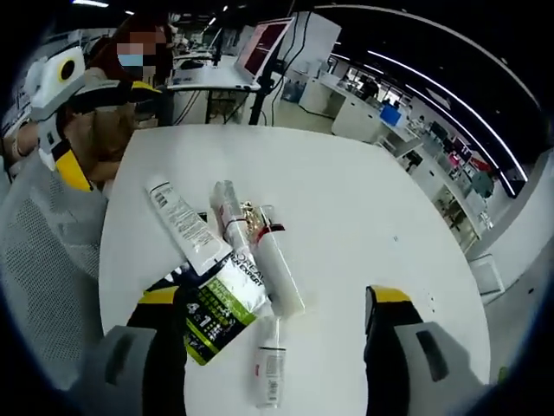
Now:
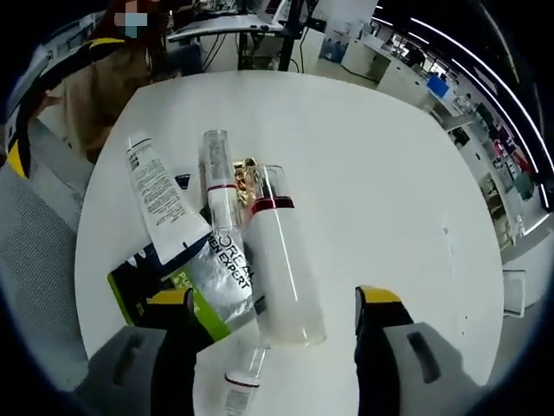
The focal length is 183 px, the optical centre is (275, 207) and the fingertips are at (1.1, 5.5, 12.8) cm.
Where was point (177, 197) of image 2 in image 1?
[205, 228]
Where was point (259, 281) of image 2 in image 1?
[268, 281]
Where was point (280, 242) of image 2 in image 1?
[279, 252]
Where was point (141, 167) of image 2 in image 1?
[170, 205]
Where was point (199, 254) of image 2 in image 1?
[225, 266]
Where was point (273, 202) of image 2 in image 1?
[269, 228]
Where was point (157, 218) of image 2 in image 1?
[191, 243]
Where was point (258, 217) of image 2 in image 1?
[264, 238]
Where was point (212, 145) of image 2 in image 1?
[224, 191]
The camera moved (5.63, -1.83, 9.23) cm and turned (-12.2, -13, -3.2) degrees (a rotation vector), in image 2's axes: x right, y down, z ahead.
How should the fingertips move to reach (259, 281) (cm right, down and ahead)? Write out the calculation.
Match in image 1: (268, 281)
Lens distortion: small
With the camera's turn undone = (268, 281) rotated by (12.2, 13, 3.2) degrees = (306, 240)
Disparity in x = 306 - 259 = 47 px
Pixels from centre = 306 - 275 = 31 px
Depth = (focal length * move right - pixels from centre * move ahead) / disparity = (183 * 5.63 - 31 * 9.23) / 47 = (1030.29 - 286.13) / 47 = 744.16 / 47 = 15.8 cm
Right of the camera ~ -1.4 cm
Down from the camera ~ 6.8 cm
From the fingertips = (right, down, depth) - fingertips = (-1.4, 6.8, 15.8) - (1.1, 5.5, 12.8) = (-2.5, 1.3, 3.0) cm
Is that point where the fingertips would close? no
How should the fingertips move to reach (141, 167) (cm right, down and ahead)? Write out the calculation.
Match in image 1: (170, 205)
Lens distortion: too large to triangulate
Depth by eye ~ 16.2 cm
Right of the camera ~ -15.1 cm
Down from the camera ~ -4.5 cm
From the fingertips = (right, down, depth) - fingertips = (-15.1, -4.5, 16.2) - (1.1, 5.5, 12.8) = (-16.2, -10.0, 3.4) cm
Is that point where the fingertips would close? no
